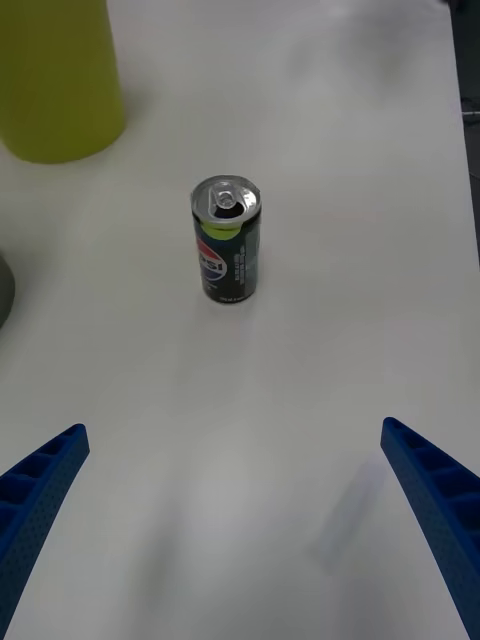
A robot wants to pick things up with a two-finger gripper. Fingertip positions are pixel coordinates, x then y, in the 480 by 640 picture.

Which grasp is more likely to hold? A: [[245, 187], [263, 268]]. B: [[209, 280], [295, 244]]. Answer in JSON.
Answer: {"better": "A", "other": "slips"}

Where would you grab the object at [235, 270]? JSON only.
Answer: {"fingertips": [[181, 229], [274, 225]]}

